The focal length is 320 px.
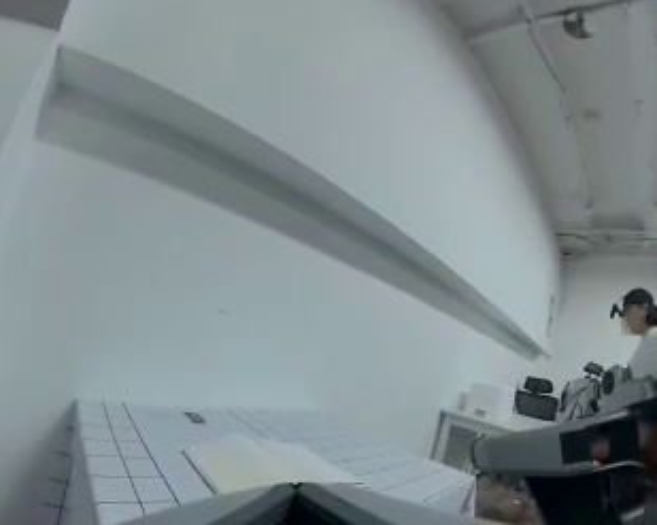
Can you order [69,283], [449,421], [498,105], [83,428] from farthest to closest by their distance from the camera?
1. [498,105]
2. [449,421]
3. [69,283]
4. [83,428]

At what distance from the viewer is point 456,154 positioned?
5.292 ft

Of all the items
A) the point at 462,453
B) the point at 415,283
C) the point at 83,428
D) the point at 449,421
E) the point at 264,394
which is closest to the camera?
the point at 83,428

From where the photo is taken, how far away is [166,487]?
1.146ft

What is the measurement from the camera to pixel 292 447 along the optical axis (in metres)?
0.632

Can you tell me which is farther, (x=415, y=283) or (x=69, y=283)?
(x=415, y=283)

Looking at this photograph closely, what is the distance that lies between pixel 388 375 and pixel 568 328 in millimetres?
4168

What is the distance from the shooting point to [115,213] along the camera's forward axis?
2.216 ft

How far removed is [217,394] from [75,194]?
25.11 inches

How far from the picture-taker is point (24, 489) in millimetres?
429

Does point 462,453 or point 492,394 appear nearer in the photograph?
point 492,394

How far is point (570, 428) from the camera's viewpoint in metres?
0.150

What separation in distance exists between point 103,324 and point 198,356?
26.6cm

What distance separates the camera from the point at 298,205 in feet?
3.506

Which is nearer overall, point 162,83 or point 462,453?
point 162,83

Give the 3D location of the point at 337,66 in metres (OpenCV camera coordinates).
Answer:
(0.035, -0.636, 1.005)

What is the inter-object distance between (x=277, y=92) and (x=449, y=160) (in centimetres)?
101.3

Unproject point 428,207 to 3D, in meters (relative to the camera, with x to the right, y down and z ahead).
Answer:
(0.422, -0.241, 1.370)

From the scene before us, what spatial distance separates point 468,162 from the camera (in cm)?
173.1

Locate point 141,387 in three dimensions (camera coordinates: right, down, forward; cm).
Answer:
(-46.8, 30.0, 67.8)

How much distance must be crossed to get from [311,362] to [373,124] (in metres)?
0.860

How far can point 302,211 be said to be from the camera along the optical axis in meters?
1.079

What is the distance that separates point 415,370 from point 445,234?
27.58 inches
